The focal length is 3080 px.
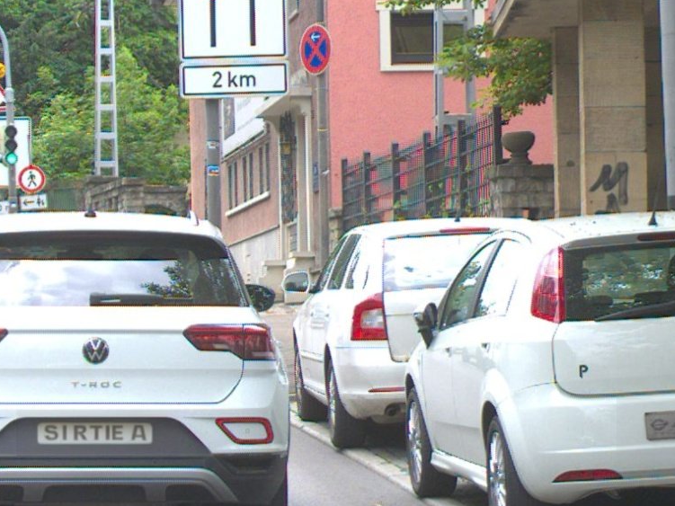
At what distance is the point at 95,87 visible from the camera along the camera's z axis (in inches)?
2991

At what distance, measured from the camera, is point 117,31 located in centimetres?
7648

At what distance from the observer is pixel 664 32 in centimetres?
2510

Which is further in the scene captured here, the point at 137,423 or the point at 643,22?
the point at 643,22

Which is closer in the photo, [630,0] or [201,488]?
[201,488]

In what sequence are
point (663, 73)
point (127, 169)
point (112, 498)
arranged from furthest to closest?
point (127, 169) → point (663, 73) → point (112, 498)

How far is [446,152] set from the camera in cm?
4199

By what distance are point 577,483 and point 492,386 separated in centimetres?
119

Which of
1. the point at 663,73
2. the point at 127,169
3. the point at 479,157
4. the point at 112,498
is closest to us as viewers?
the point at 112,498

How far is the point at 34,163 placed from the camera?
70191 mm

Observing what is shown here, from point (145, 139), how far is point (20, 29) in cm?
976

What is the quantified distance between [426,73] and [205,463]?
29663mm

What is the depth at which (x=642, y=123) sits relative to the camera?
25.1m

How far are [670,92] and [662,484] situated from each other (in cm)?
1155

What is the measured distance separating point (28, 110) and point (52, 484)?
2288 inches

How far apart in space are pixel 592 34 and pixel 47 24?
50.3 meters

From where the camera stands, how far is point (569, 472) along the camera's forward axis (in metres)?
13.8

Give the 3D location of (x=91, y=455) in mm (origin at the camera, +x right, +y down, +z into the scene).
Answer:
(-1003, 817, 12523)

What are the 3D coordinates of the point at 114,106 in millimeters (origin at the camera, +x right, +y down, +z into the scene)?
(-5100, -3334, 70504)

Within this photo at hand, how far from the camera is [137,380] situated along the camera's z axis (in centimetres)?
1266

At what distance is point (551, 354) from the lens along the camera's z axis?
13.9 metres

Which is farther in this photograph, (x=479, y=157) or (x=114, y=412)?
(x=479, y=157)

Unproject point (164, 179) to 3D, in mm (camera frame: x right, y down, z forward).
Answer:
(-3440, -1466, 61271)
